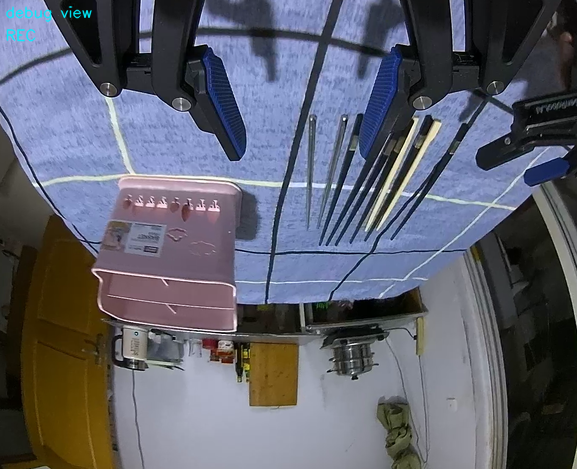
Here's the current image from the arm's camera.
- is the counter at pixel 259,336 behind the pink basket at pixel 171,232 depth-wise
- Yes
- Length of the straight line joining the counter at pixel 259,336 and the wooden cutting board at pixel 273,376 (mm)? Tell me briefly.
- I get 466 mm.
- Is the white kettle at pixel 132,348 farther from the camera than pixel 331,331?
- No
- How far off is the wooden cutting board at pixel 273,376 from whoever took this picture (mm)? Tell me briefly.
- Close to 1478 mm.
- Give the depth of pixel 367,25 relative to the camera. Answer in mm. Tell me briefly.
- Pixel 367,25 sits about 125 mm away.
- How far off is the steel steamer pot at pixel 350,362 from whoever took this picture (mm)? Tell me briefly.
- The camera is 1336 mm from the steel steamer pot at pixel 350,362.
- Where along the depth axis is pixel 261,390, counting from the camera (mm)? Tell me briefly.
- It's 1419 mm away.
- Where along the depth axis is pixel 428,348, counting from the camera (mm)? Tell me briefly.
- Somewhere near 1263 mm.
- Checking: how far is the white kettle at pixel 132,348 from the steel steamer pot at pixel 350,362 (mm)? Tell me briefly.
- Close to 1182 mm.
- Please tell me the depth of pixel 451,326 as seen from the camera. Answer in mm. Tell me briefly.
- 1124 mm.
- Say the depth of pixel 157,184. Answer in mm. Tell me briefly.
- I'd say 248 mm.
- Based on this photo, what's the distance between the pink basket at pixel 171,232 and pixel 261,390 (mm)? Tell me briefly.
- approx 1542 mm
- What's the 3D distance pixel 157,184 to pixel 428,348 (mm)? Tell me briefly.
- I'd say 1564 mm.
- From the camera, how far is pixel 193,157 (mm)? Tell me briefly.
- About 229 mm from the camera.
